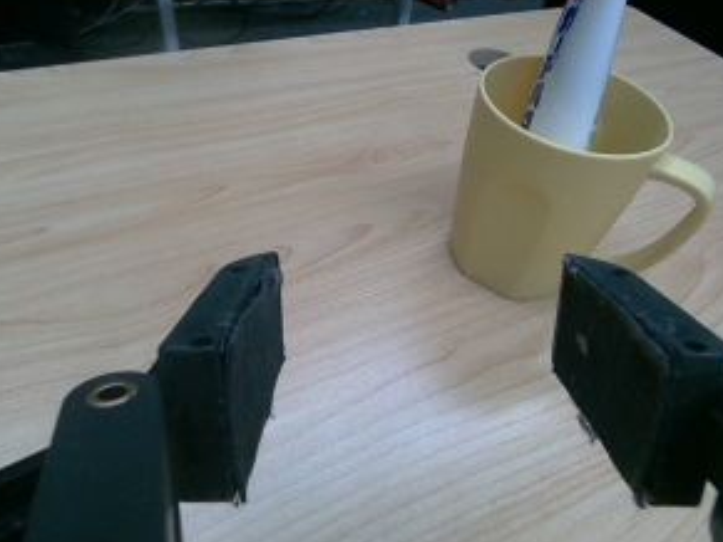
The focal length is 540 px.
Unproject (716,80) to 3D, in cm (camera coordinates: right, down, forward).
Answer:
(33.6, -18.0, 50.0)

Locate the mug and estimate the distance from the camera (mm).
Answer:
(542, 190), 229 mm

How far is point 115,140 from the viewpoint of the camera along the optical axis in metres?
0.346

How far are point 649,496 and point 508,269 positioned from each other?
0.206 meters

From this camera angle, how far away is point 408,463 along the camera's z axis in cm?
22.5

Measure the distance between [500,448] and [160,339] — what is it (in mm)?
161

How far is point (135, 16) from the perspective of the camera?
182.5 centimetres

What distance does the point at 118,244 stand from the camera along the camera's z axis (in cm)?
28.8

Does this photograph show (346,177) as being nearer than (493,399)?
No

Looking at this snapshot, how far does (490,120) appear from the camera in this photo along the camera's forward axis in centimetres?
23.1

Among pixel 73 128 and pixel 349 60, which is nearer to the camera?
pixel 73 128

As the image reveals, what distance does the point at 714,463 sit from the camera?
7.0cm

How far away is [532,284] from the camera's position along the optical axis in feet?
0.914

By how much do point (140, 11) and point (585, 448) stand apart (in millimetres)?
2025

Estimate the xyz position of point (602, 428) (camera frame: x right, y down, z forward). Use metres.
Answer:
(0.038, 0.025, 0.085)

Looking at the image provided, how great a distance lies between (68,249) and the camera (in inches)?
11.08

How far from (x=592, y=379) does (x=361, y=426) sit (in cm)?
15.8

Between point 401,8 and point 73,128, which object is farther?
point 401,8
